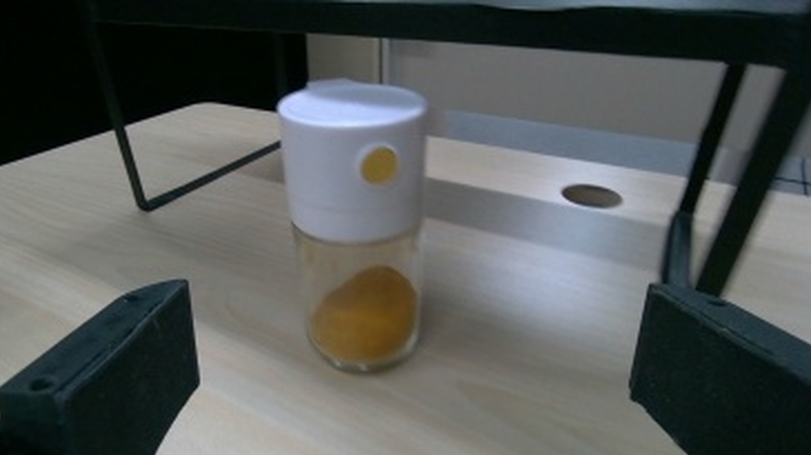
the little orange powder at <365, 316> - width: 5.4 cm
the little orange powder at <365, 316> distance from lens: 23.4 cm
